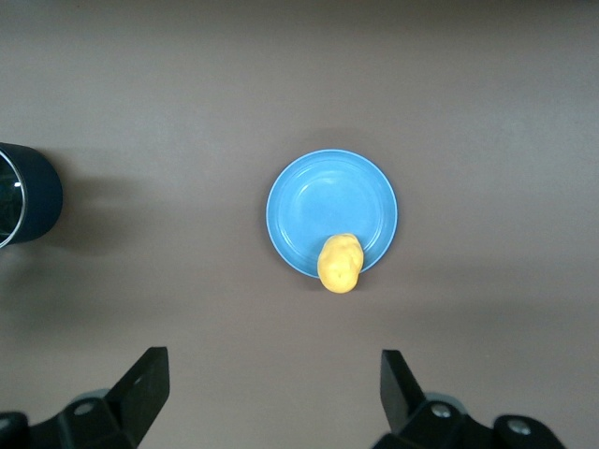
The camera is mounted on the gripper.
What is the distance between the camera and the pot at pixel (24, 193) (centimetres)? 50.5 centimetres
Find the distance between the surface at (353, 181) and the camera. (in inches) 22.2 inches
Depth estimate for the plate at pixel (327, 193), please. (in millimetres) 570 millimetres
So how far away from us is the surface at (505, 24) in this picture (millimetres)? 538 millimetres
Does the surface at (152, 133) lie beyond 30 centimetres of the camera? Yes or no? yes
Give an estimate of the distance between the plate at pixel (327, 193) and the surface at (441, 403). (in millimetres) 473 millimetres
